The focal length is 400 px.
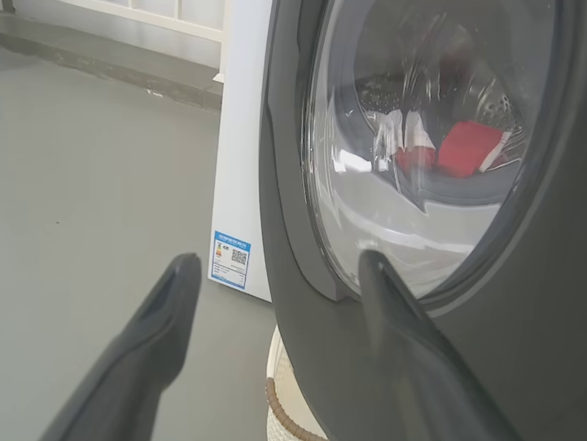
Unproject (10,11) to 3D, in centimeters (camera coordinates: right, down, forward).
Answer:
(-101.7, -75.0, 132.0)

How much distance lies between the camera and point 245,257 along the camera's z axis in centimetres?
66.9

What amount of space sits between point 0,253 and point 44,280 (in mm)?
114

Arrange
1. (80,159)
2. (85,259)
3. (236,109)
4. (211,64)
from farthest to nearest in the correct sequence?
(211,64) → (80,159) → (85,259) → (236,109)

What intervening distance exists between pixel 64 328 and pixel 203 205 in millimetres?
382

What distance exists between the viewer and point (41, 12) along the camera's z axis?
131.2 centimetres

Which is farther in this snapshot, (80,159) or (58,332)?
(80,159)

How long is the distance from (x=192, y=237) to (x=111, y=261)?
0.16 meters

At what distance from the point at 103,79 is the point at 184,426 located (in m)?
1.19

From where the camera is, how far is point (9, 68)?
1335mm

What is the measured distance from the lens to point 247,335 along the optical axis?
26.47 inches

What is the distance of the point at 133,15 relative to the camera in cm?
118.1

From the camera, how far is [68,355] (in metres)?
0.58

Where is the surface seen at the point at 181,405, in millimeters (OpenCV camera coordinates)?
(-155, 256, 558)

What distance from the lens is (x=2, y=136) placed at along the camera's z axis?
3.291 feet

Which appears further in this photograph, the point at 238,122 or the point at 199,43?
the point at 199,43

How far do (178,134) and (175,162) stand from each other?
0.15 meters

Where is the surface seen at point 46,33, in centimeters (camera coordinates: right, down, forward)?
(-86.9, -65.9, 131.7)

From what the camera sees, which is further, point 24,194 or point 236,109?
point 24,194

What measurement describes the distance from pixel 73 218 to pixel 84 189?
10.1 centimetres

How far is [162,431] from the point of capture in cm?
52.5

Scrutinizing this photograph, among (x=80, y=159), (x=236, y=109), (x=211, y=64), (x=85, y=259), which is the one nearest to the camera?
(x=236, y=109)

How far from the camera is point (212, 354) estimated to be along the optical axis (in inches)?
24.89
